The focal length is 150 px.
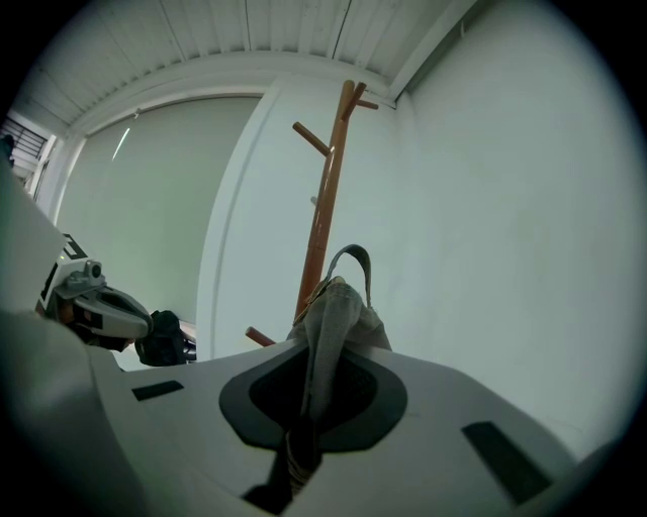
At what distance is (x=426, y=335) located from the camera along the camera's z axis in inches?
21.92

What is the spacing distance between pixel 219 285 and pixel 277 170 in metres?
0.72

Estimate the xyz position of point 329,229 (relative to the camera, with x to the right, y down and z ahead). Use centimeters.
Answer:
(0.9, -5.3, 26.5)

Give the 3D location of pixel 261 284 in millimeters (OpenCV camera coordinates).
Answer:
(-324, 126, 751)

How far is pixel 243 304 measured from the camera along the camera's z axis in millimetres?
734

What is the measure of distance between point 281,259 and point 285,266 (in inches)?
1.66

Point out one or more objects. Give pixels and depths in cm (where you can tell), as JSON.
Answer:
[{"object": "bag", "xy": [334, 302]}, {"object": "stand", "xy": [321, 232], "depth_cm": 25.6}]

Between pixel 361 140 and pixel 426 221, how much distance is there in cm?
68.1

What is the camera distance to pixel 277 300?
29.76 inches

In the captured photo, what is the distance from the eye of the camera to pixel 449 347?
44.2 cm

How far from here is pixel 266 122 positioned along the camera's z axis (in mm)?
789

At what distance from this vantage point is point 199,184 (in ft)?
2.55

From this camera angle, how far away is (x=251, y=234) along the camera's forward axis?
757 mm

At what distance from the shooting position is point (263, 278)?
2.473 ft

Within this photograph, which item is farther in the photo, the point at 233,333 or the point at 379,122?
the point at 379,122

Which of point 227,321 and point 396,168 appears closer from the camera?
point 227,321

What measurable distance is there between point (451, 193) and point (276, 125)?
109.6cm
